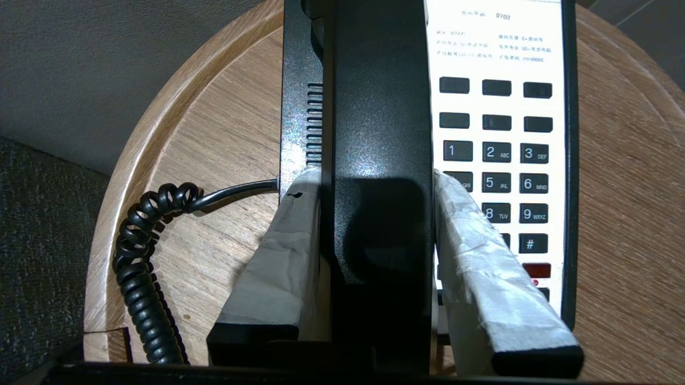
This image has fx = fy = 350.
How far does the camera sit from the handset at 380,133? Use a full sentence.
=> Relative to the camera, the handset at 380,133 sits at a depth of 0.100 metres.
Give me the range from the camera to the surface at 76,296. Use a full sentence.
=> The camera is separated from the surface at 76,296 by 0.412 metres.
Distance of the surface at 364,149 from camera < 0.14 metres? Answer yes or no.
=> Yes.
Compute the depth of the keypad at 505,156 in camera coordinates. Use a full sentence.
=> Looking through the camera, the keypad at 505,156 is about 0.170 metres away.
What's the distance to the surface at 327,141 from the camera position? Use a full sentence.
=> From the viewpoint of this photo, the surface at 327,141 is 0.102 metres away.
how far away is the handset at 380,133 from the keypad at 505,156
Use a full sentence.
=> The keypad at 505,156 and the handset at 380,133 sit about 0.099 metres from each other.
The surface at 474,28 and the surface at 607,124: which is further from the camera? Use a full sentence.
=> Depth comparison of the surface at 474,28 and the surface at 607,124: the farther is the surface at 607,124.
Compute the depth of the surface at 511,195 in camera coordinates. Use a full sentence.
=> The surface at 511,195 appears at a camera distance of 0.171 metres.
